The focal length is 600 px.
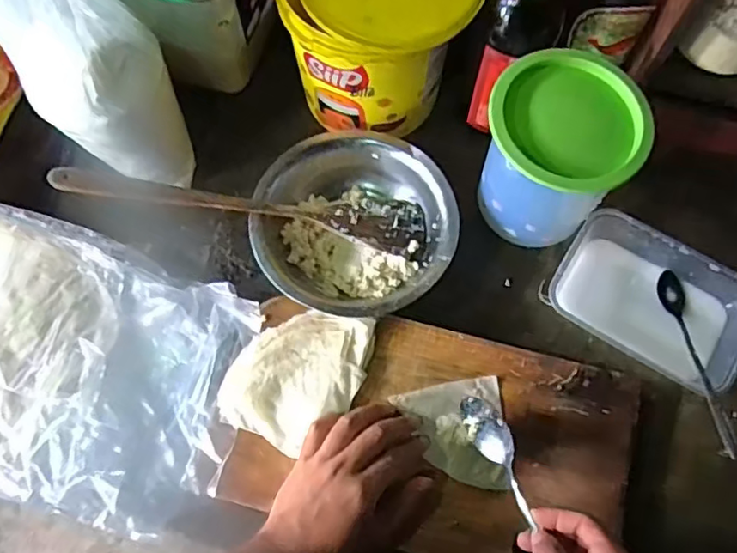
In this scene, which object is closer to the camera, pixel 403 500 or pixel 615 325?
pixel 403 500

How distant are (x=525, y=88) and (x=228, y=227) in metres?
0.31

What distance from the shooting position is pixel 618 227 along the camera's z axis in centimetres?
57.4

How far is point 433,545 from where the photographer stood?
1.663ft

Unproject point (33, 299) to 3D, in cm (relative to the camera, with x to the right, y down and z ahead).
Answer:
(-30.0, 2.0, 54.0)

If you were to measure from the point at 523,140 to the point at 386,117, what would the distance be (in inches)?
6.35

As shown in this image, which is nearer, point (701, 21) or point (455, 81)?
point (701, 21)

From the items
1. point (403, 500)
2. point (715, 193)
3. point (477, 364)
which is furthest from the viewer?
point (715, 193)

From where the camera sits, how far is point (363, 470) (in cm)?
47.0

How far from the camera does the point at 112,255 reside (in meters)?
0.57

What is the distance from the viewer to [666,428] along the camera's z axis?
21.27 inches

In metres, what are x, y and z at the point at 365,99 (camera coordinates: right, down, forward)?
(-0.003, -0.164, 0.558)

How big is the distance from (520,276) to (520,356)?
3.37 inches

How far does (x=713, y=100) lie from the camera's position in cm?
54.0

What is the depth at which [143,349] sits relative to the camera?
1.775ft

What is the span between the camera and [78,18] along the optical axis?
0.47 meters

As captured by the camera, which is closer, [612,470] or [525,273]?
[612,470]

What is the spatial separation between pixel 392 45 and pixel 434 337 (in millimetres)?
250

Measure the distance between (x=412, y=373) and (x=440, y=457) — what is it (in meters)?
0.08

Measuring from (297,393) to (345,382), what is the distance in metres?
0.04

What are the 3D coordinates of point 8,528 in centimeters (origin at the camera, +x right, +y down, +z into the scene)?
(-75.7, 53.0, 126.6)

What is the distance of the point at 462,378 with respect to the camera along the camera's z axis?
1.774 ft

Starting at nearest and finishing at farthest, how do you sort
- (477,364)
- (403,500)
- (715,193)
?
1. (403,500)
2. (477,364)
3. (715,193)
